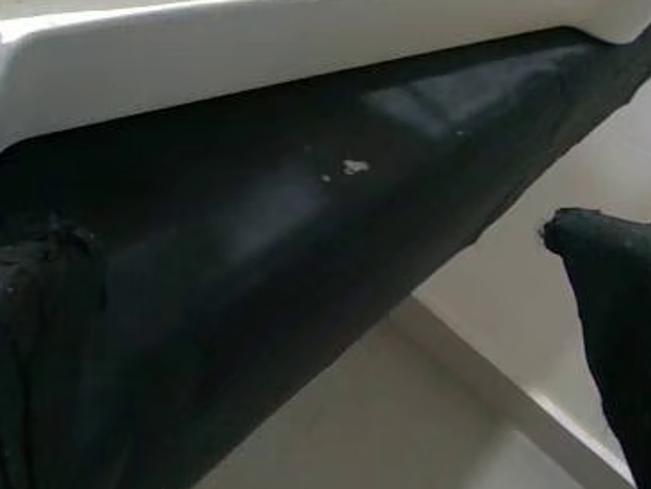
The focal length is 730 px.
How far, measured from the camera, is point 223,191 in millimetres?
190

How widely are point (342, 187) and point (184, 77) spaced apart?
0.190 feet

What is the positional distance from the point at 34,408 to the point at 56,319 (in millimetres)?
10

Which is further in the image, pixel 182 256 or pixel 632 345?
pixel 182 256

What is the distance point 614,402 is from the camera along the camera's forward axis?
3.65 inches

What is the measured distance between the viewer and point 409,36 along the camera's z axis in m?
0.24

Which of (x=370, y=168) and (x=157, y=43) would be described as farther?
(x=370, y=168)

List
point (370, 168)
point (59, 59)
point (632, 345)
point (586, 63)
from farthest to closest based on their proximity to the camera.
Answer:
point (586, 63)
point (370, 168)
point (59, 59)
point (632, 345)

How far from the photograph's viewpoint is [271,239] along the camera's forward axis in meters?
0.19

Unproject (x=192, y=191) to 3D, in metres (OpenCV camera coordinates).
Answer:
(-0.035, -0.014, 0.186)

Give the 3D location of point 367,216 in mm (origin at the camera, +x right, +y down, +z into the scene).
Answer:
(12, -9, 216)

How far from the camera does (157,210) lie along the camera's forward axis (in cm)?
17.6

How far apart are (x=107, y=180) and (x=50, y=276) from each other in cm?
9.8

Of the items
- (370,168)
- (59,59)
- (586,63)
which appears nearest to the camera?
(59,59)

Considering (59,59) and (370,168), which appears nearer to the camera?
(59,59)

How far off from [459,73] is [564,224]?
0.637 feet

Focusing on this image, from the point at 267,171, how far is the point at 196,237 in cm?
3.6

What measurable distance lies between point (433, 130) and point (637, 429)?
0.18 m

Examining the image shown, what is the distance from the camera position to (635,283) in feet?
0.29

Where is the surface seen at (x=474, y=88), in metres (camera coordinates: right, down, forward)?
(0.059, -0.063, 0.288)

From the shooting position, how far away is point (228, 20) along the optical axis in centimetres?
17.7

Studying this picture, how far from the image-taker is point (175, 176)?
0.612 ft

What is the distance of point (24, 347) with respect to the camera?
0.241 feet
